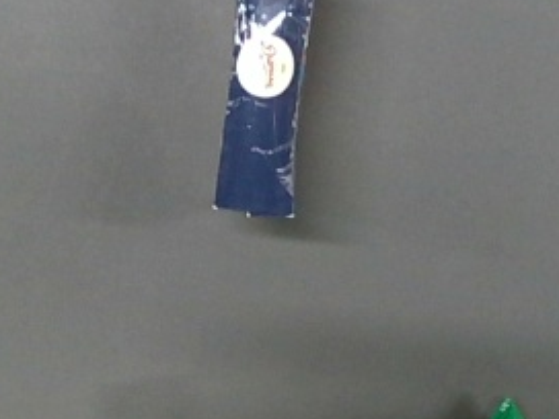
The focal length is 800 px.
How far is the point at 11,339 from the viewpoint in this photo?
0.518 meters

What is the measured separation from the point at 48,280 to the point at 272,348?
0.152m

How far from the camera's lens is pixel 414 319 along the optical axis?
1.742ft

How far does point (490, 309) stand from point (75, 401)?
0.924ft

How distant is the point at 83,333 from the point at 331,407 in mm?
172

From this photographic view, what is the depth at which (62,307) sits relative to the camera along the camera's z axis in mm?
517

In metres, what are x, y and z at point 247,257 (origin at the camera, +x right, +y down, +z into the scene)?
(-0.021, 0.031, 0.519)

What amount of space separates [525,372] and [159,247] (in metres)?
0.259

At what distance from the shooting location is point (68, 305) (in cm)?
51.7

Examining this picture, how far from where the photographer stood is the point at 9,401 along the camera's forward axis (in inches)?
20.66

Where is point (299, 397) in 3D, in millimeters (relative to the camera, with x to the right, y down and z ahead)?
(13, 126, 537)

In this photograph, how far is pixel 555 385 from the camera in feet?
1.775

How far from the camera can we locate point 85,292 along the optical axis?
20.29 inches

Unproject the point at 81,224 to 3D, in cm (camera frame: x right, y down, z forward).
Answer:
(-12.7, 1.0, 50.9)

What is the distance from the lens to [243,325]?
20.74 inches

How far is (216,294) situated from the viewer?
1.713 ft

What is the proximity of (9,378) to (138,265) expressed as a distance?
0.114 meters
